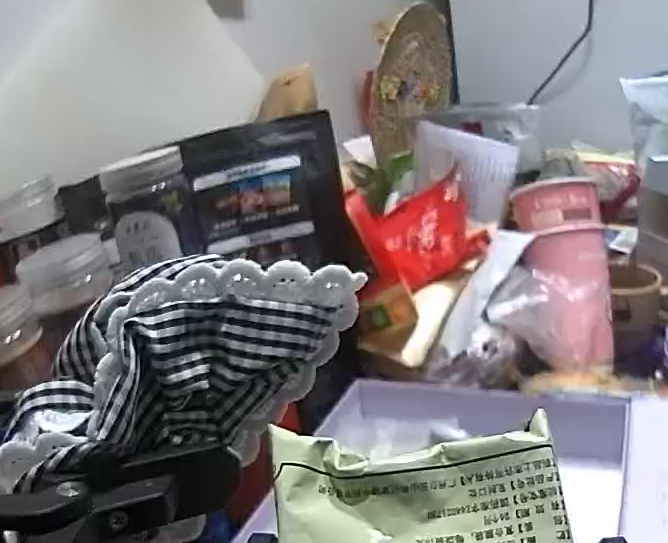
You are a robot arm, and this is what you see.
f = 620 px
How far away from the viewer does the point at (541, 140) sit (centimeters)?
~63.5 cm
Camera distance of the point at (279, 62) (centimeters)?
~80.4 cm
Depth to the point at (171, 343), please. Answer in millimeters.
~150 mm
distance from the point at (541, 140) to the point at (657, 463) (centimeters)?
~40.6 cm
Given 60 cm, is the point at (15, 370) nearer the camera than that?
yes
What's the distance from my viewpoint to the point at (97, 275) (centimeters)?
~35.9 cm
